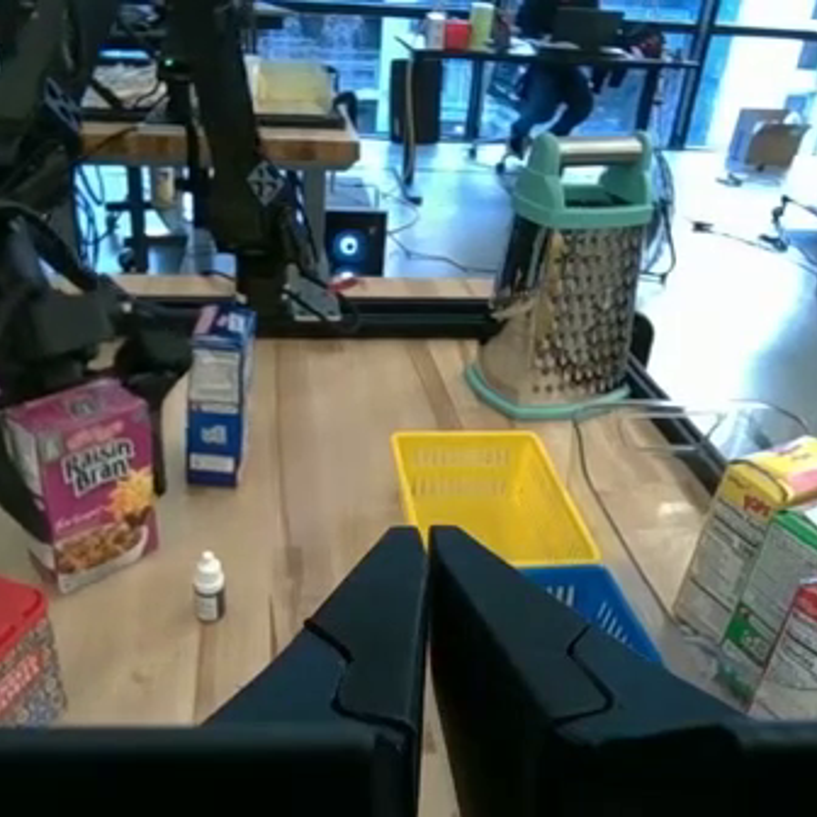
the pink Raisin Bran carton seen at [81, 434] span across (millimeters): 76
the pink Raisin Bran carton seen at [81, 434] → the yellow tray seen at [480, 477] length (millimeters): 291
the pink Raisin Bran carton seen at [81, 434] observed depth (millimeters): 473
